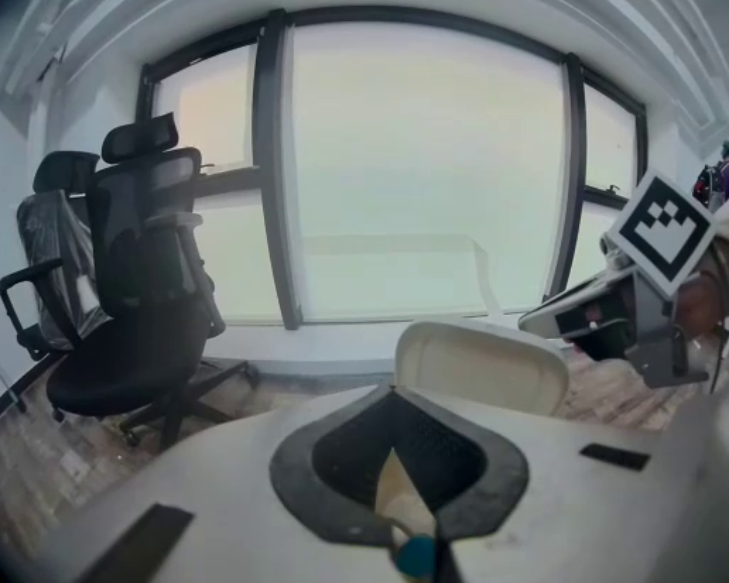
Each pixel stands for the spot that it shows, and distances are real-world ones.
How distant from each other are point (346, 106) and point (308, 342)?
1180mm

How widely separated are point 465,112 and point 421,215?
0.595 metres

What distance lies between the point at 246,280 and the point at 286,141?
0.778m

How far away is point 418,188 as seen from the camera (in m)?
0.961

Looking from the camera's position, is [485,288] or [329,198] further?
[485,288]

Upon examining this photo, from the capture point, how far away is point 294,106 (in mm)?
816

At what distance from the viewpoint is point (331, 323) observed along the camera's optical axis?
1223 mm

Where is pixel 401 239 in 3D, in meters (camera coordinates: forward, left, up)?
(1.068, -0.192, 0.272)

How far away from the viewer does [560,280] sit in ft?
3.376

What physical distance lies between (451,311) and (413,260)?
1.338 feet

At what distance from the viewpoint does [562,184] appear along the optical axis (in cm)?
87.3

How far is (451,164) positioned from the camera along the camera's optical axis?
90.2cm

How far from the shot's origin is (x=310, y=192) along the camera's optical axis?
989 millimetres

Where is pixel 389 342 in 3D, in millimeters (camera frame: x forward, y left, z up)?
(1038, -120, -254)

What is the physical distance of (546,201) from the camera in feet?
3.057

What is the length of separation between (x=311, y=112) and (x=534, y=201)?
1.302m

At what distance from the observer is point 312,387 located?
0.902 metres

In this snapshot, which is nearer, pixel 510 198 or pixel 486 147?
pixel 486 147

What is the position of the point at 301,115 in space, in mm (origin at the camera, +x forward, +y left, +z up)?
(834, 327, 847)

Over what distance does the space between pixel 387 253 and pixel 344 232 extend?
25.3cm
